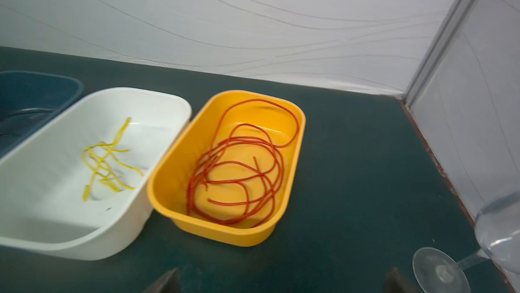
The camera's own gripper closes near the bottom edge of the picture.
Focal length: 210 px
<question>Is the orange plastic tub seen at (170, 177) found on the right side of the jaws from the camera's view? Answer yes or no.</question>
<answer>no</answer>
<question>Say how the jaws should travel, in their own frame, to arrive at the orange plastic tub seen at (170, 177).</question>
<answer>142 millimeters left / 49 millimeters down / 173 millimeters forward</answer>
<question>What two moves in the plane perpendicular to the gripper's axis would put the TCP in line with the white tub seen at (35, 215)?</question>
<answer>303 millimeters left / 82 millimeters down</answer>
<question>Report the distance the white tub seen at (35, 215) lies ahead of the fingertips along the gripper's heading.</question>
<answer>approx. 144 millimeters</answer>
